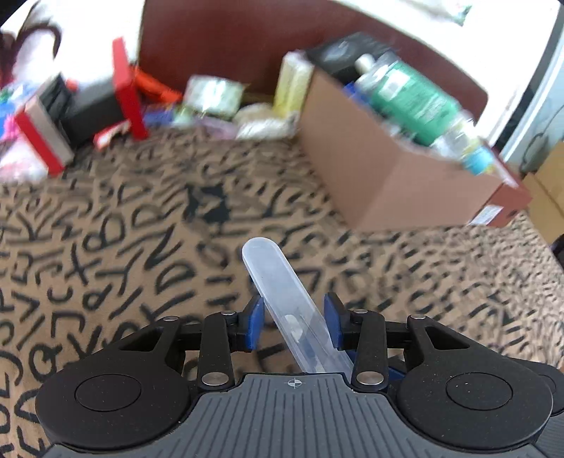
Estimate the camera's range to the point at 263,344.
That's 175 millimeters.

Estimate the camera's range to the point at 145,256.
That's 192 millimeters.

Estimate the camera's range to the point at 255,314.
That's 114 millimeters.

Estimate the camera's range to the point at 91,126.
That's 226 millimeters.

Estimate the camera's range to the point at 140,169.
That's 251 millimeters.

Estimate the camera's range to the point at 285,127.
That's 359 millimeters.

